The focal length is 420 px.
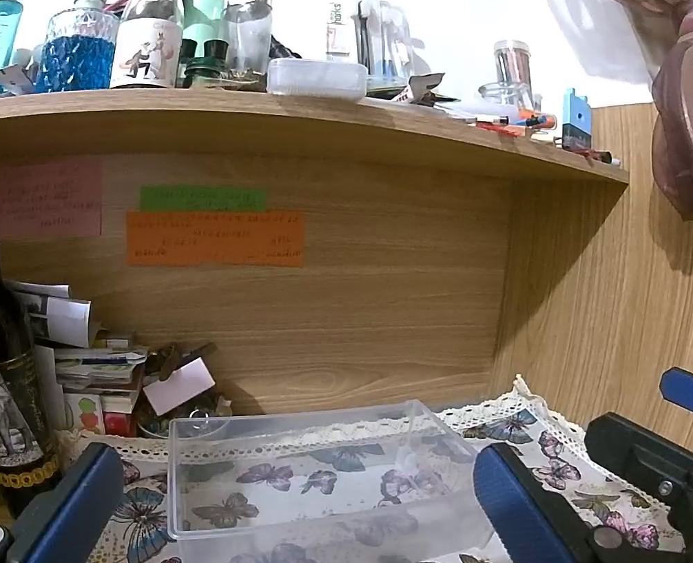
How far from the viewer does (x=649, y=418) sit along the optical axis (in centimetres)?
36.6

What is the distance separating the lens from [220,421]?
366 millimetres

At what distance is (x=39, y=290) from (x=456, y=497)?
1.236 ft

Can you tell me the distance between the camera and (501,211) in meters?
0.602

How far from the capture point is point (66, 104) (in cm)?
20.7

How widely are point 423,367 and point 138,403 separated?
0.392 meters

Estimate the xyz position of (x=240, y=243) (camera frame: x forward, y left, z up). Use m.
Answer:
(0.477, 0.121, 0.045)

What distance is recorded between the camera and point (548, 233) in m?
0.533

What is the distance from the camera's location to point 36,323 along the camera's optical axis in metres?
0.296

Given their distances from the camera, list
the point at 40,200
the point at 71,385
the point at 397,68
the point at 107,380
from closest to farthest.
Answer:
the point at 71,385
the point at 107,380
the point at 40,200
the point at 397,68

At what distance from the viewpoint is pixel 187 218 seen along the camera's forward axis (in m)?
0.449

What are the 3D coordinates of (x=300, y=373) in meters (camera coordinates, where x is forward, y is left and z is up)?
(0.532, 0.059, -0.118)

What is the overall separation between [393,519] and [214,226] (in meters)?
0.356

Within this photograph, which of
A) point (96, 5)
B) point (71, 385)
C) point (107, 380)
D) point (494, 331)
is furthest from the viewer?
point (494, 331)

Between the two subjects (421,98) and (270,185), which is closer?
(421,98)

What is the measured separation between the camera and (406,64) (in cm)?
47.9

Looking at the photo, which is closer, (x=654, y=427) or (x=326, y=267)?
(x=654, y=427)

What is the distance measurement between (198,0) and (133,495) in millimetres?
489

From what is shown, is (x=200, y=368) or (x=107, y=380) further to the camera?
(x=200, y=368)

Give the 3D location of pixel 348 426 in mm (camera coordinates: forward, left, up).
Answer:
(417, -4, -148)

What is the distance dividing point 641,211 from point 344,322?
0.397 metres

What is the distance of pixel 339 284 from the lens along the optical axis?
1.744 ft

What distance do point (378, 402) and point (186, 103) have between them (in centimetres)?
46.9
